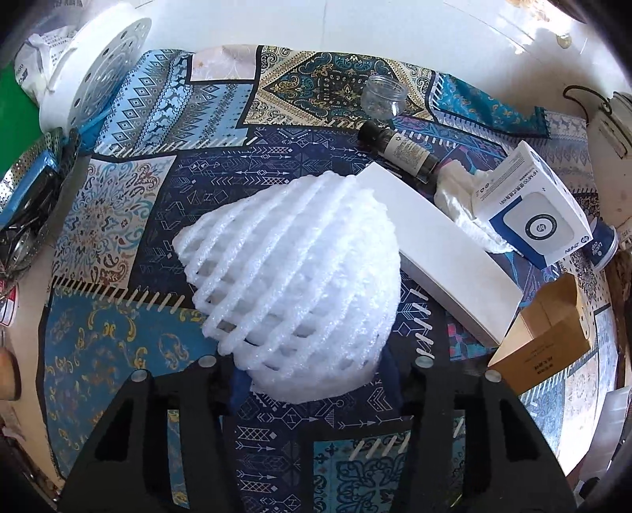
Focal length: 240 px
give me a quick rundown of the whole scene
A white foam mesh sleeve is in front of the black gripper, over a blue patchwork-patterned cloth. Behind and to the right are a long white box, a dark bottle, a glass jar, a crumpled white tissue, a white-and-blue box and a small brown cardboard box. More clutter sits around the edges, including a white perforated container at upper left.
Would the point at [403, 152] be more than 100 millimetres from the camera in this shot?
yes
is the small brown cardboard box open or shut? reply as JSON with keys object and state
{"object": "small brown cardboard box", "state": "open"}
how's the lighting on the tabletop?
bright, evenly lit
